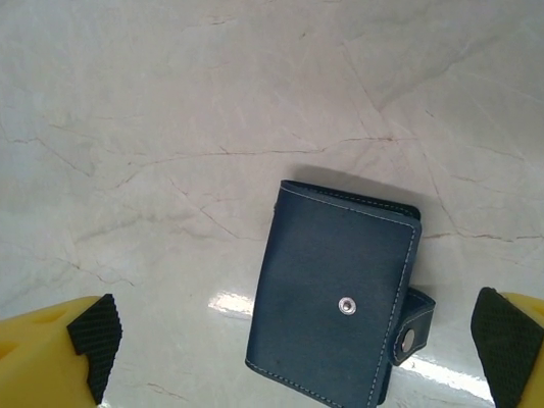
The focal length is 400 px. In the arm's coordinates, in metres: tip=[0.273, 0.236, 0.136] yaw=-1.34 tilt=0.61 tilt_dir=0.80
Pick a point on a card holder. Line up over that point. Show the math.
Card holder: pixel (336, 296)
Spot straight below the gripper: (374, 245)
Gap right in the picture: about -0.020 m
Gap up in the picture: about -0.027 m
Picture right, in the arm's axes = (cos(yaw), sin(yaw)) = (cos(-1.34), sin(-1.34)) = (0.229, -0.973)
Picture up, in the arm's axes = (-sin(yaw), cos(yaw)) = (0.973, 0.229)
Move = gap right * picture right + gap up * picture up = -0.020 * (0.229, -0.973) + (-0.027) * (0.973, 0.229) = (-0.031, 0.013) m
Goal = tip + move = (0.273, 0.236) + (-0.031, 0.013) = (0.242, 0.249) m
Distance to move = sqrt((-0.031)^2 + 0.013^2) = 0.034 m
Already lined up (within 0.02 m)? 0.034 >= 0.02, so no
